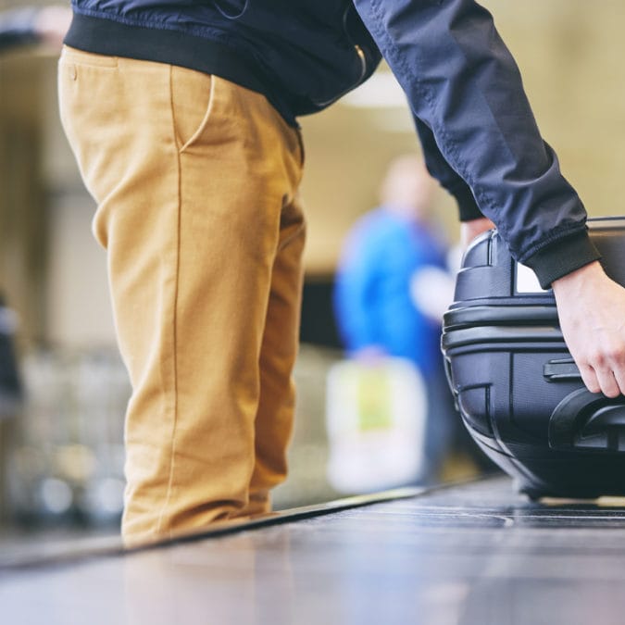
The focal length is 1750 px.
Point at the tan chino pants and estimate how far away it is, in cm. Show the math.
Location: (195, 280)
Edge pixels: (163, 64), (223, 516)
Apparent size = √((223 − 163)² + (516 − 64)²) = 456 px
Physical size ≈ 56.8 cm
Depth = focal length × physical size ÷ apparent size = 1750 × 56.8 ÷ 456 = 218.0 cm
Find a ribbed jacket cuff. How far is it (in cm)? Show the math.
Location: (562, 257)
Edge pixels: (532, 270), (593, 243)
Apparent size = √((593 − 532)² + (270 − 243)²) = 67 px
Physical size ≈ 8.0 cm
Depth = focal length × physical size ÷ apparent size = 1750 × 8.0 ÷ 67 = 209.0 cm
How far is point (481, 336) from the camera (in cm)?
221.3
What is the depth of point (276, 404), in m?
2.46
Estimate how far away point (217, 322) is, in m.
2.17
